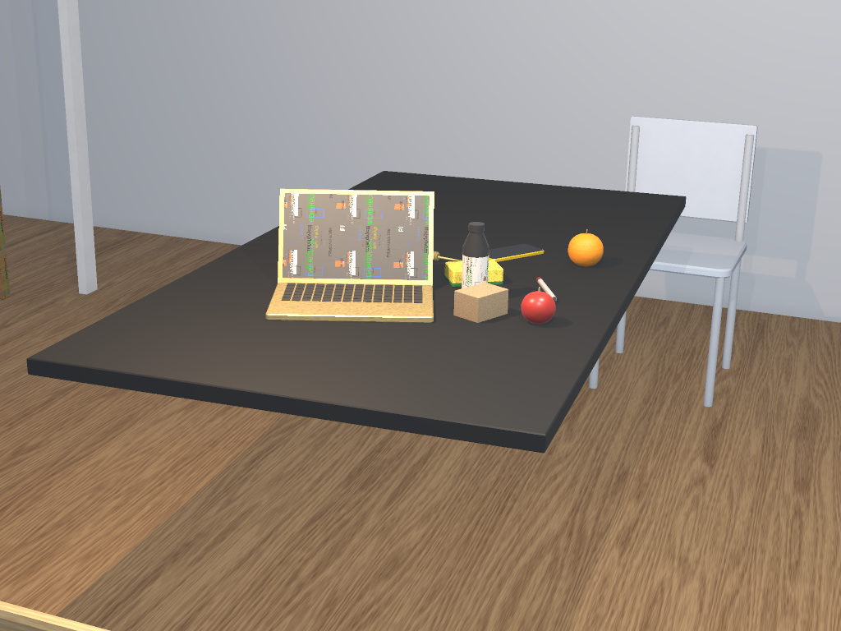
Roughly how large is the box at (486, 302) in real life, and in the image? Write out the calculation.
True size ≈ 10.0 cm
Edges: (454, 302), (507, 302)
Size in pixels = 507 - 454 = 53 px
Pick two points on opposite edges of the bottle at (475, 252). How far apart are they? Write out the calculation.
True size ≈ 11.9 cm
Edges: (474, 284), (476, 221)
Size in pixels = √((476 - 474)² + (284 - 221)²) = 63 px
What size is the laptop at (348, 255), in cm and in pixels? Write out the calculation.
True size ≈ 30.1 cm
Edges: (279, 254), (432, 257)
Size in pixels = √((432 - 279)² + (257 - 254)²) = 153 px
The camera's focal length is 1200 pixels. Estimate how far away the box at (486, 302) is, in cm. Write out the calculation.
Depth = focal length · true size / size in pixels = 1200 · 10.0 / 53 = 226.4 cm
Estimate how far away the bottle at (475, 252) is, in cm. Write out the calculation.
Depth = focal length · true size / size in pixels = 1200 · 11.9 / 63 = 226.7 cm
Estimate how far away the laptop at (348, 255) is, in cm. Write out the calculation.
Depth = focal length · true size / size in pixels = 1200 · 30.1 / 153 = 236.1 cm
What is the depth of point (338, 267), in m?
2.357
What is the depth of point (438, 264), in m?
2.546
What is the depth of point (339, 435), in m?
3.610
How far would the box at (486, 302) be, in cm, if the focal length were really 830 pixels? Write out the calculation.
Depth = focal length · true size / size in pixels = 830 · 10.0 / 53 = 156.6 cm
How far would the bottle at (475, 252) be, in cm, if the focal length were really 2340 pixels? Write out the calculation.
Depth = focal length · true size / size in pixels = 2340 · 11.9 / 63 = 442.0 cm
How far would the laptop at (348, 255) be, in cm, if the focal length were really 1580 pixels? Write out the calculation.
Depth = focal length · true size / size in pixels = 1580 · 30.1 / 153 = 310.8 cm
